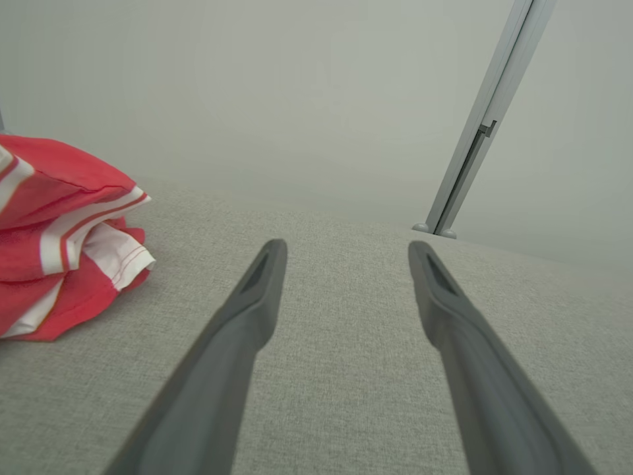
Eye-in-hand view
- pixel (214, 76) depth (from camera): 65.4 centimeters
- depth reading for pixel (16, 456): 17.1 centimeters
- point-to-point distance pixel (267, 57)–pixel (16, 456): 64.0 centimeters
- pixel (498, 276) observed depth: 36.4 centimeters
- depth at pixel (267, 57): 62.1 centimeters
